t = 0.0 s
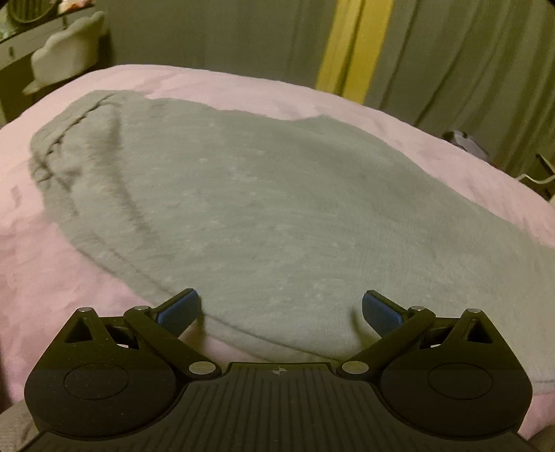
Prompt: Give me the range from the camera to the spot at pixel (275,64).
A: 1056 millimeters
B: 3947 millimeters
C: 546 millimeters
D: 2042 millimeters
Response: A

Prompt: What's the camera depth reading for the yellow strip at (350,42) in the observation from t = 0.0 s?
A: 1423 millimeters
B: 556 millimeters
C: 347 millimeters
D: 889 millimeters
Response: D

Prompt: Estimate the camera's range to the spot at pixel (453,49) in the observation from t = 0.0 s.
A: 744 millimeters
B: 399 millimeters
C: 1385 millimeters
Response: A

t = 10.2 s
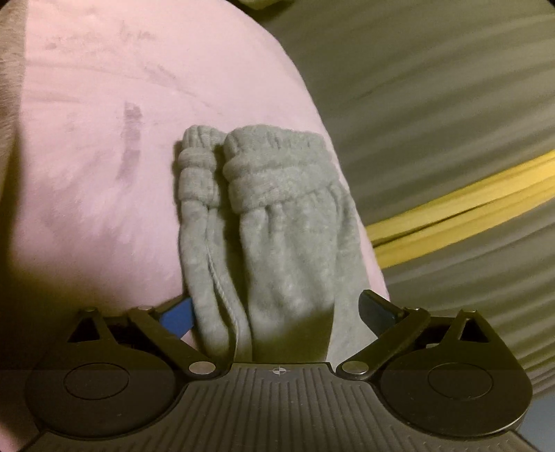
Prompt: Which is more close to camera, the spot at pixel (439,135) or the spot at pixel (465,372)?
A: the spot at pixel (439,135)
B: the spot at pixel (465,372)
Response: B

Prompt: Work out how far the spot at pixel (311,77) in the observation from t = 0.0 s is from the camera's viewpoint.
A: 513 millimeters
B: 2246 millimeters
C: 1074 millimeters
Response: C

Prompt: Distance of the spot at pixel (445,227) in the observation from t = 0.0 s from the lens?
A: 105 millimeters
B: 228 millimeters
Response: B

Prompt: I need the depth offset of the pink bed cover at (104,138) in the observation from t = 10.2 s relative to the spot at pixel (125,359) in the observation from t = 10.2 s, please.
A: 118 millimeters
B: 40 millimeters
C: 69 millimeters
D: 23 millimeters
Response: C

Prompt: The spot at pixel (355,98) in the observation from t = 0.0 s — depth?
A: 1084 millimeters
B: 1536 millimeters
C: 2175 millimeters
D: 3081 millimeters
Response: A

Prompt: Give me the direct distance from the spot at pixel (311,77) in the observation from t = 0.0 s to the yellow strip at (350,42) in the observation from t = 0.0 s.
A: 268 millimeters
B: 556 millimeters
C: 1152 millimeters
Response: A

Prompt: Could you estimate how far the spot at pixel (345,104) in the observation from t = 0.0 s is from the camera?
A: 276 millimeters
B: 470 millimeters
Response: B

